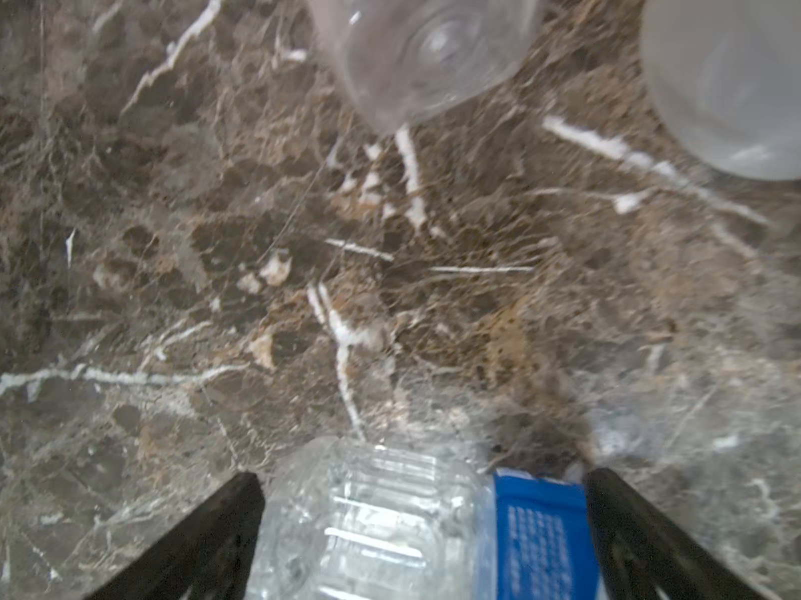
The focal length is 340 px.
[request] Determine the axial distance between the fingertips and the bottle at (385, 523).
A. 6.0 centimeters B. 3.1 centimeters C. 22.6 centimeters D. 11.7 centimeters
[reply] B
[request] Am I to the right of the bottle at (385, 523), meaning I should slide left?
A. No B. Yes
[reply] B
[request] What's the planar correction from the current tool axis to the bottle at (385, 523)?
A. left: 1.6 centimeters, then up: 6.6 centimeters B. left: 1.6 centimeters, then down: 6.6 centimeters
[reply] B
